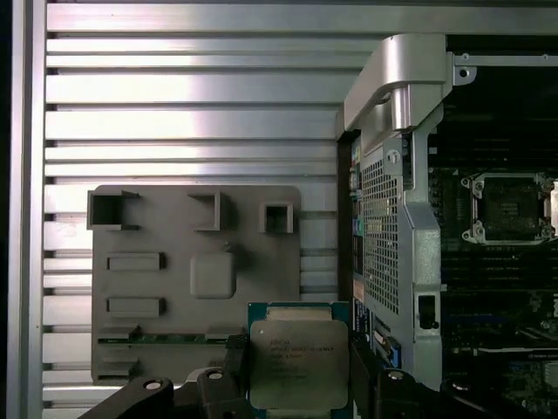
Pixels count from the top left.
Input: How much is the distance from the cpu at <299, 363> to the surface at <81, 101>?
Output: Approx. 37.0 cm.
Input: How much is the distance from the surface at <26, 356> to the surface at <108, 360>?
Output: Approx. 9.2 cm.
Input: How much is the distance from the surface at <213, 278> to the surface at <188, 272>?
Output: Approx. 14.9 cm.
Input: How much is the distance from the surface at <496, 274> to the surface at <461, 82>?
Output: Approx. 23.3 cm.
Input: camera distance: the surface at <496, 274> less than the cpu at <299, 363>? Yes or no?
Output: No.
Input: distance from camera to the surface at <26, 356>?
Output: Approx. 36.6 cm.
